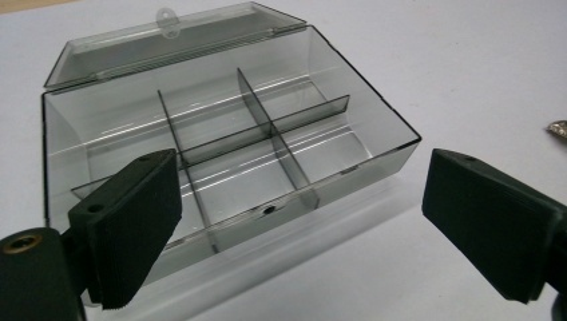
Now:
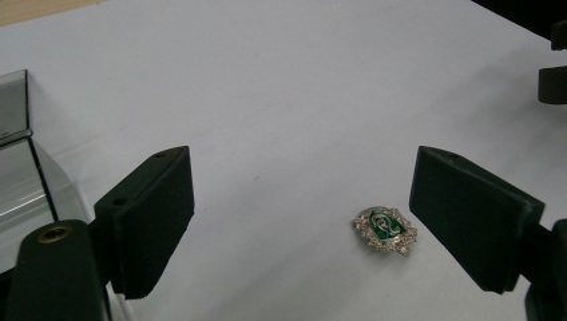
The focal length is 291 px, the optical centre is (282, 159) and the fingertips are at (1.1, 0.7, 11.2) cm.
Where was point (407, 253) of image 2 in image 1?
out of view
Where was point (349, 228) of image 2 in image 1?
[544, 132]
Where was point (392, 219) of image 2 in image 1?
out of view
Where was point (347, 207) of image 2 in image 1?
[538, 118]
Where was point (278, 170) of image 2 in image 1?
[471, 86]
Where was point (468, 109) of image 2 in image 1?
out of view
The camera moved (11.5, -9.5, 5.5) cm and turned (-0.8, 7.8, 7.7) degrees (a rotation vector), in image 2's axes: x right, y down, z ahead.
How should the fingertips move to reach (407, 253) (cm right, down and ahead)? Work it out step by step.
Match in image 1: out of view, so can't triangulate
Depth ≈ 17.1 cm
Right of the camera = (x - centre x) · depth / focal length = (407 - 282) · 17.1 / 291 = 7.3 cm
Down from the camera = (y - centre y) · depth / focal length = (253 - 159) · 17.1 / 291 = 5.5 cm
Offset = (right, down, depth) - fingertips = (7.3, 5.5, 17.1) - (1.1, 0.7, 11.2) = (6.2, 4.8, 5.9) cm
Would the fingertips close on that exact spot? no
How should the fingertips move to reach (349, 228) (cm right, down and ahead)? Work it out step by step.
Match in image 1: (544, 132)
Lens distortion: small
With the camera's turn undone = (544, 132) rotated by (0.8, -7.8, -7.7) degrees = (475, 102)
Shift in x = 475 - 349 = 126 px
Pixels from centre = 475 - 282 = 193 px
Depth = (focal length · move right - pixels from centre · move ahead) / shift = (291 · 11.5 - 193 · 5.5) / 126 = (3346.5 - 1061.5) / 126 = 2285 / 126 = 18.1 cm
Right of the camera = (x - centre x) · depth / focal length = (349 - 282) · 18.1 / 291 = 4.2 cm
Down from the camera = (y - centre y) · depth / focal length = (228 - 159) · 18.1 / 291 = 4.3 cm
Offset = (right, down, depth) - fingertips = (4.2, 4.3, 18.1) - (1.1, 0.7, 11.2) = (3.1, 3.6, 6.9) cm
Would the fingertips close on that exact spot? no
